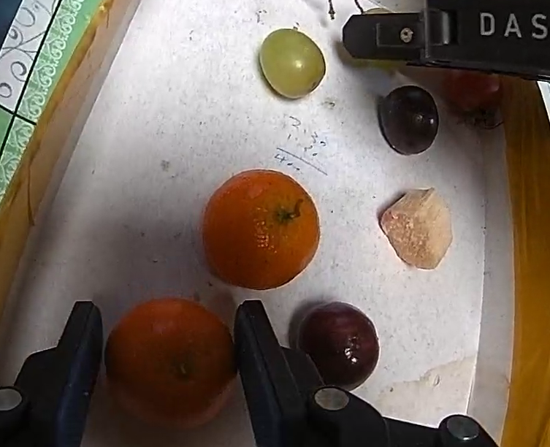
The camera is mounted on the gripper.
Q: how far apart the surface at [45, 84] and the surface at [104, 164]
Report lengths in centimetres. Number only.
A: 3.4
Q: From where the camera stands, is the surface at [104, 164] or the surface at [325, 161] closer?
A: surface at [104, 164]
Q: How far would I have to move to get from the surface at [307, 136] to the surface at [238, 244] in a straight line (centimetres)? Number only.
A: 6.8
Q: is the surface at [238, 244] closer than 6.3 cm to the camera
A: No.
Q: Judging by depth only, is the surface at [9, 348] nearer to the viewer than the surface at [307, 136]?
A: Yes.
Q: Depth of the surface at [45, 84] from the viewer (centimetres)? Number only.
A: 12.9
Q: Could you estimate how far the surface at [299, 194] is from the camera (centimetres)? Number only.
A: 13.1
